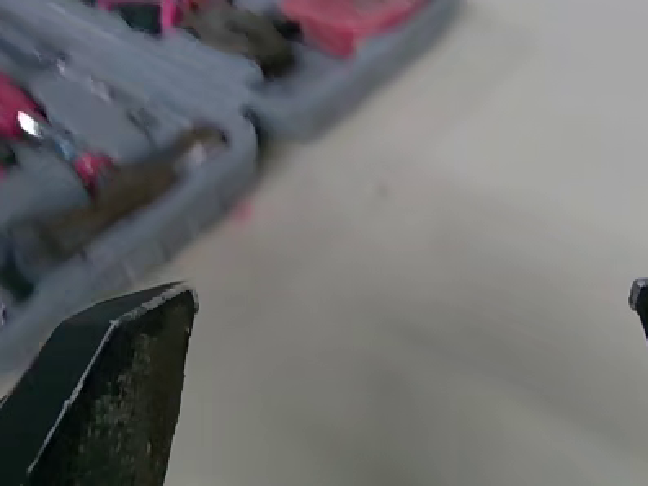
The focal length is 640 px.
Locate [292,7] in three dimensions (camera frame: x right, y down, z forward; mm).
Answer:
(-13, -99, 273)

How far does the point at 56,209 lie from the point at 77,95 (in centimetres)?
6.3

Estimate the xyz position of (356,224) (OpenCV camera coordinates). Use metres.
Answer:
(0.011, -0.006, 0.211)

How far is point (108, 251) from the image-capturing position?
0.637 feet

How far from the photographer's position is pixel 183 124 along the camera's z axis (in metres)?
0.24

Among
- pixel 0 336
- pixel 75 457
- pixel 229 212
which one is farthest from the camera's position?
pixel 229 212

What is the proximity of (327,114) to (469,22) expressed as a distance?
8.8 cm

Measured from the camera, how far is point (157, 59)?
260 millimetres

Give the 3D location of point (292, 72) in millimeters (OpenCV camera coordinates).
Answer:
(-12, -67, 254)

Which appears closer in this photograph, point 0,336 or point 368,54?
point 0,336

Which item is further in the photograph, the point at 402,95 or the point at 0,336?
the point at 402,95

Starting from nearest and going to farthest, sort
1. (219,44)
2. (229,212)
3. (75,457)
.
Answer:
(75,457) → (229,212) → (219,44)

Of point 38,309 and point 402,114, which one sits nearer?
point 38,309

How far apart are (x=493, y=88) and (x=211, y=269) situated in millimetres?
130

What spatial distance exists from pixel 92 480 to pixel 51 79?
0.24 meters

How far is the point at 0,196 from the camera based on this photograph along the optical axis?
0.726 ft

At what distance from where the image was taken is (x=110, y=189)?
21.3cm

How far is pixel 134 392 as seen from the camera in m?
0.08

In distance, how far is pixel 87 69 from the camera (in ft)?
0.88

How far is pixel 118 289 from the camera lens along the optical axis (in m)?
0.20

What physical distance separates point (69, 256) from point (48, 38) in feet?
0.44

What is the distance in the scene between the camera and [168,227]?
20.5cm
